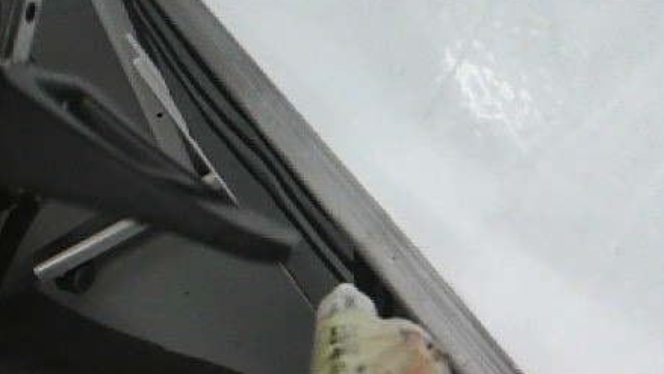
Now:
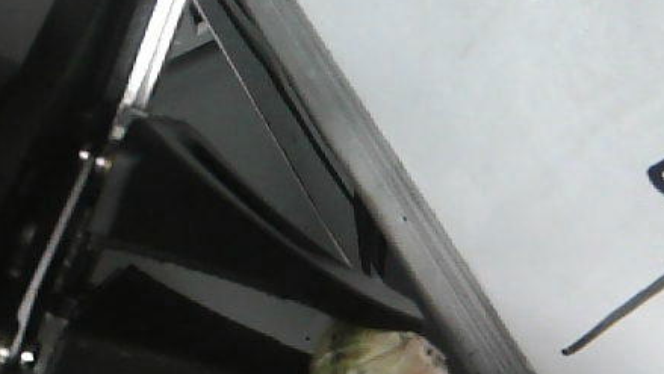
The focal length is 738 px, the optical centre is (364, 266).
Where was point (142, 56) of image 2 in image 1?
moved
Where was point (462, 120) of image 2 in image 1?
[432, 166]
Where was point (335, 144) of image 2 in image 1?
[327, 206]
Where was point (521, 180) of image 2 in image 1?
[487, 206]
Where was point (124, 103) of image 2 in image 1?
moved
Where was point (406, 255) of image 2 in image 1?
[397, 288]
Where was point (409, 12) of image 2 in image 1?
[379, 89]
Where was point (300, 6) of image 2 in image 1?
[289, 100]
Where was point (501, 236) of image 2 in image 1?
[477, 257]
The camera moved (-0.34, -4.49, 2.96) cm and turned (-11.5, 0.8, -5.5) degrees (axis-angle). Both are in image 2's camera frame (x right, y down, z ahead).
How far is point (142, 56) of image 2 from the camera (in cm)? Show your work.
Match in image 1: it moved, so can't triangulate
Estimated depth ≈ 14.1 cm
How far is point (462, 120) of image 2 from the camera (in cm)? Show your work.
Match in image 1: (432, 166)
Lens distortion: small
Corrected for the turn = (432, 166) rotated by (11.5, -0.8, 5.5) degrees = (442, 16)
Parallax in y = 16 - 120 = -104 px
Pixels from centre = 16 - 266 = -250 px
Depth = (focal length · move down - pixels from centre · move ahead) / parallax = (738 · (-4.49) - (-250) · 2.96) / (-104) = (-3313.62 - (-740)) / (-104) = -2573.62 / (-104) = 24.7 cm
